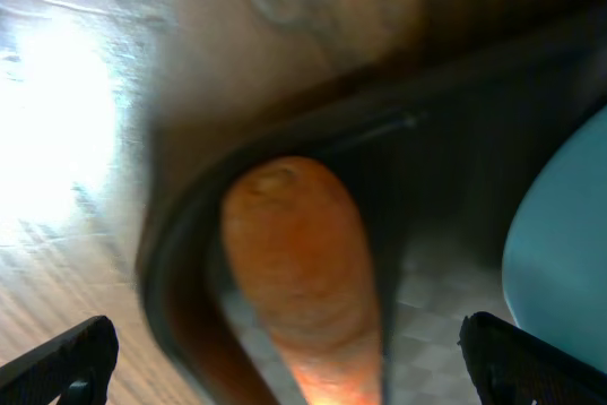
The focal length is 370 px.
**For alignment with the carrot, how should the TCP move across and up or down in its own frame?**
0.002 m right, 0.032 m up

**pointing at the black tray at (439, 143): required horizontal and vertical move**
0.038 m right, 0.046 m up

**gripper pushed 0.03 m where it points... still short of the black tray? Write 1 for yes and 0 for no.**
0

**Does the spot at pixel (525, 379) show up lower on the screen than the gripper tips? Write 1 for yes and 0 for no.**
1

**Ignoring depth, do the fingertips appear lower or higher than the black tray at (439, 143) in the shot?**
lower

